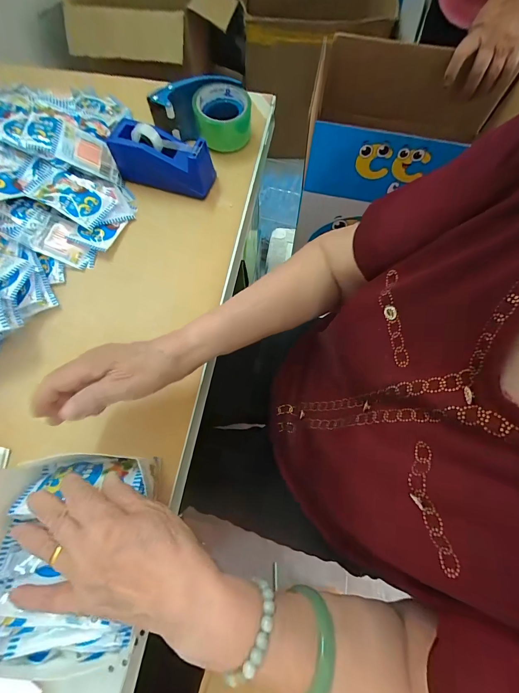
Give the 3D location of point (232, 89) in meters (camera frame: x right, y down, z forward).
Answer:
(-0.045, -0.430, 0.492)

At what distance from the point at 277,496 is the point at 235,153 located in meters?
0.592

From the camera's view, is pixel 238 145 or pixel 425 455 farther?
pixel 238 145

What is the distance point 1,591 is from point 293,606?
0.232 metres

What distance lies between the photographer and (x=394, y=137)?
0.386 metres

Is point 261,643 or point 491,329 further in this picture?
point 261,643

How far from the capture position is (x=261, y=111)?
54.1 cm

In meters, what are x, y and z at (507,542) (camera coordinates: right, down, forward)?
(0.137, 0.108, 0.163)

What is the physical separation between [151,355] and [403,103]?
0.590m

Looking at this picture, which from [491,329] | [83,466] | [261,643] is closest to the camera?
[491,329]

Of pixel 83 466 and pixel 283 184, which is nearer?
pixel 83 466

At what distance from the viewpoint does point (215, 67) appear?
43.26 inches

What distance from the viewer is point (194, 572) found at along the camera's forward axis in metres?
0.209

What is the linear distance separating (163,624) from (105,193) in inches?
21.02

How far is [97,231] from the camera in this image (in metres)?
0.442

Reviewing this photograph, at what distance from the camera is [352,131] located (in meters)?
0.387

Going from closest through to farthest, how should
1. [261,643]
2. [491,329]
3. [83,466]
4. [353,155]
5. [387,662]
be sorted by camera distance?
1. [491,329]
2. [261,643]
3. [387,662]
4. [83,466]
5. [353,155]

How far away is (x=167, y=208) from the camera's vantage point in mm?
485

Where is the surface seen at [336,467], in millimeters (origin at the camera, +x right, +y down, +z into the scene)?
(74, 116, 285)

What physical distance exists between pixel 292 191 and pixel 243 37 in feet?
1.768

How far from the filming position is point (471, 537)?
180mm

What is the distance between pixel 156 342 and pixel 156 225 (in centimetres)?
28.6

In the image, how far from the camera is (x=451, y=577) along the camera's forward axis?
18.9 cm
